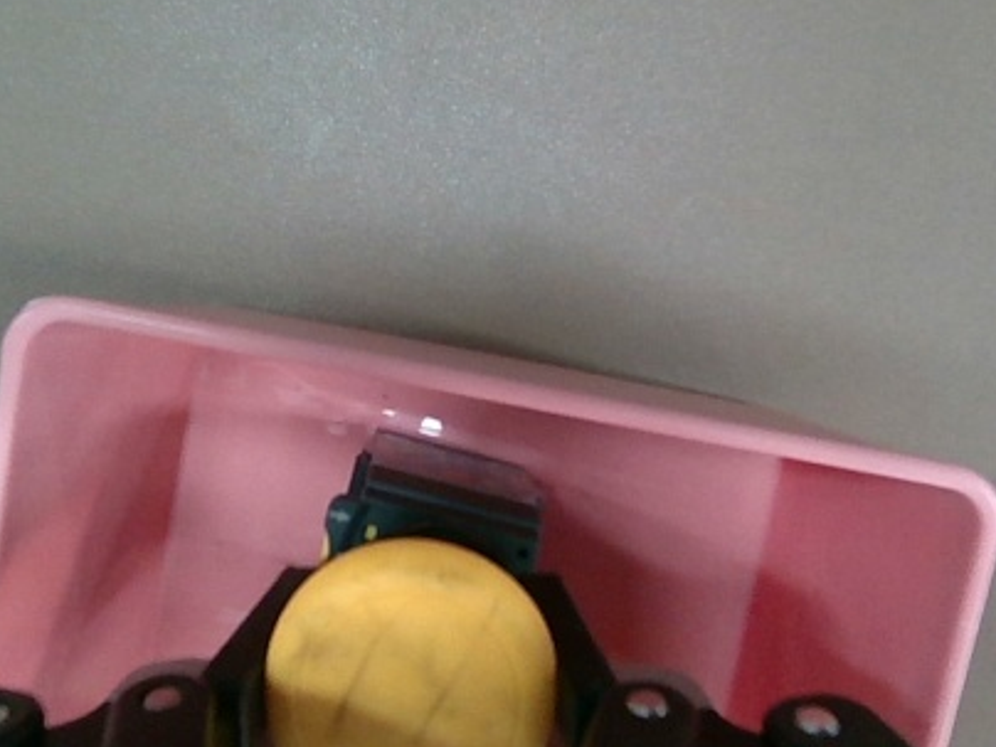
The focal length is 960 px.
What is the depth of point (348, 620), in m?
0.13
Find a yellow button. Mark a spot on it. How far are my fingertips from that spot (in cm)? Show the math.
Where the fingertips would meet: pixel (429, 627), depth: about 16.4 cm
Yellow button: pixel (412, 659), depth: about 12.5 cm
Forward = object depth - fingertip depth = 12.5 - 16.4 = -3.9 cm
Right of the fingertips: about 0.0 cm
Down from the fingertips: about -1.0 cm
Total distance = sqrt(forward^2 + right^2 + down^2) = sqrt((-3.9)^2 + 0.0^2 + (-1.0)^2) = 4.0 cm
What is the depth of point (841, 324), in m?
0.20
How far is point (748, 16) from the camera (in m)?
0.20
